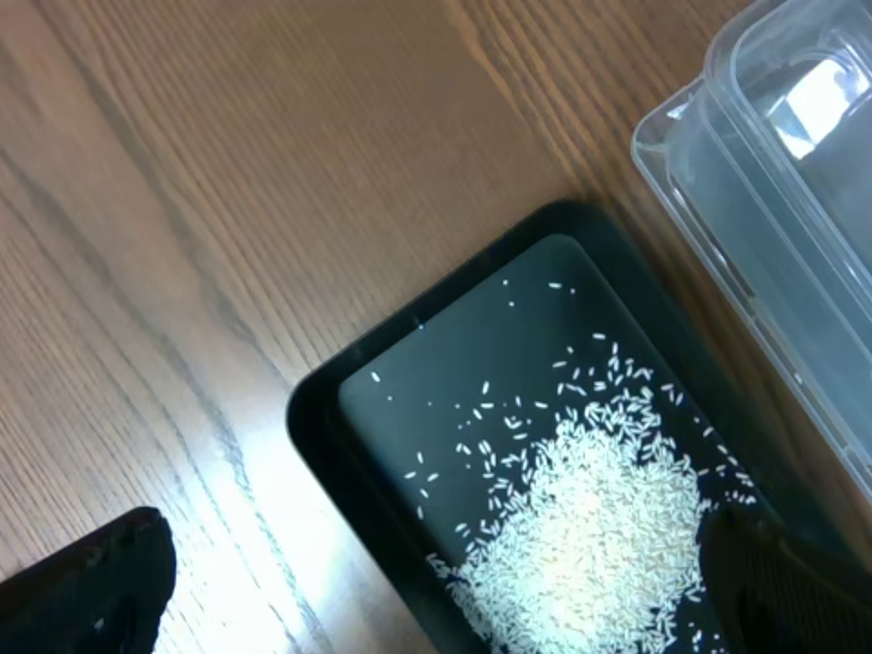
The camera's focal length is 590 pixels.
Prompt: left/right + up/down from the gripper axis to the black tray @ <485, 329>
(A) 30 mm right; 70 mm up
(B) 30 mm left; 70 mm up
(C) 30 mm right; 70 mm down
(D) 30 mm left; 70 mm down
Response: (C)

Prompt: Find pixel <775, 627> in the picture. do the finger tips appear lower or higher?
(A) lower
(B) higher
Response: (B)

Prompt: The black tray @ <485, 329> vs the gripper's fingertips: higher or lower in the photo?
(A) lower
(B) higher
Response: (B)

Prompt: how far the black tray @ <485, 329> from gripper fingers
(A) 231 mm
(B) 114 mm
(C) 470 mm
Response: (A)

